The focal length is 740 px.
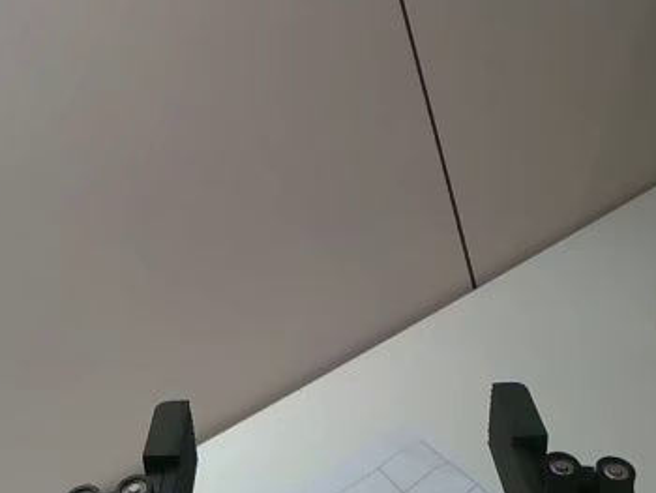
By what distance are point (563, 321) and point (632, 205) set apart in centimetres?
21.4

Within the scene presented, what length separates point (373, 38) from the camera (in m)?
0.571

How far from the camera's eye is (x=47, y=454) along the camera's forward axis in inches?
20.36

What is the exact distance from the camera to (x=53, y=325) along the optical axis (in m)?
0.499

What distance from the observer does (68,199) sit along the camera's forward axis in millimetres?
485

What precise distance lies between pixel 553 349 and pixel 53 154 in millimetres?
388

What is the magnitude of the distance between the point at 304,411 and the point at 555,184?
0.322m

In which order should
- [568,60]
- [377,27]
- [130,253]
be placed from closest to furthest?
[130,253] < [377,27] < [568,60]

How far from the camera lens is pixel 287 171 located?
560 mm

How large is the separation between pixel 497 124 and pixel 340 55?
0.565 ft

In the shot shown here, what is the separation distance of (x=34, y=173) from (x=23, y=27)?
0.094m

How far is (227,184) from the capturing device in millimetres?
538

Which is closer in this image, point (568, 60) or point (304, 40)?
point (304, 40)

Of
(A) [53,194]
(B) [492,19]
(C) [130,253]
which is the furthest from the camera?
(B) [492,19]

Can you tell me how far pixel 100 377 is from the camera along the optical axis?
524 mm

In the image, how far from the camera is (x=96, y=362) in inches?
20.47

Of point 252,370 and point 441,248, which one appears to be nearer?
point 252,370

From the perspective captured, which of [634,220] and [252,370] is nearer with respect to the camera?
[252,370]

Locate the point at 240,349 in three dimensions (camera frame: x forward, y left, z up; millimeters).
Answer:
(575, 67, -78)

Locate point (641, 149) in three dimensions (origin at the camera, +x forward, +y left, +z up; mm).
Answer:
(752, -318, 100)

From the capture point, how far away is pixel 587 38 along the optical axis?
68.4 cm

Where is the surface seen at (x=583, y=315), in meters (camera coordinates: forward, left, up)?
(0.603, -0.203, -0.054)

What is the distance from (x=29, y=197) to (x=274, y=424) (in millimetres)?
245
